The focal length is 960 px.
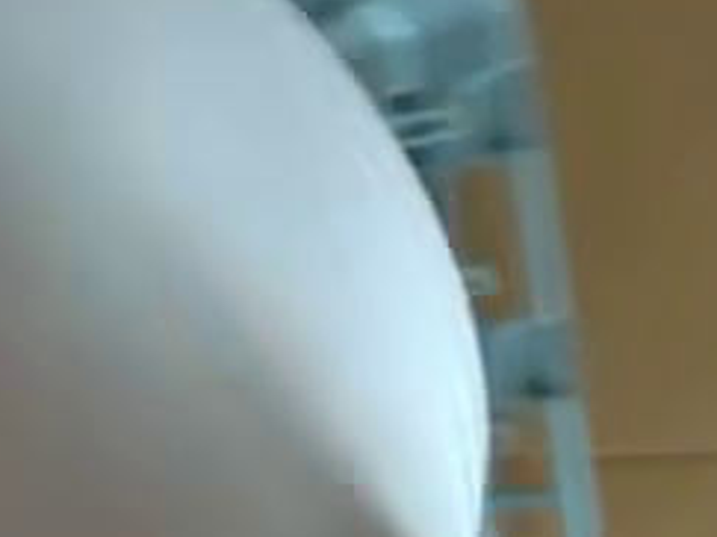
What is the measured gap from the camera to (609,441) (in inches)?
21.37

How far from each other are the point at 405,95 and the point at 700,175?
200 millimetres

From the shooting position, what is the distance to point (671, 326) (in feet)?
1.711

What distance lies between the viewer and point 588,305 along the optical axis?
54.2cm

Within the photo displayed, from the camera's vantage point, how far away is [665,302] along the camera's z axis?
0.522 meters

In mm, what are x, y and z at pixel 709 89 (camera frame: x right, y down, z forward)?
(180, -91, 502)

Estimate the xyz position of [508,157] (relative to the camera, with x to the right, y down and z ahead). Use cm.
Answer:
(5.7, -4.1, 36.7)

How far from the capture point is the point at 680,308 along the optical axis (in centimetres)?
51.9

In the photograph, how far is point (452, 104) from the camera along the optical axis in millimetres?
382

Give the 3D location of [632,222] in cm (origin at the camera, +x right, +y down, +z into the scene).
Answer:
(14.9, -2.4, 52.7)

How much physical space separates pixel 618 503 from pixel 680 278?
0.134m

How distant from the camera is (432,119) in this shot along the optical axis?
386 mm

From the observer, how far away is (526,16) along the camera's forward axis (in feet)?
1.780

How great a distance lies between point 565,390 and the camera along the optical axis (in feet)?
1.201

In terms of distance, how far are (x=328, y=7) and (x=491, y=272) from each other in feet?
0.383
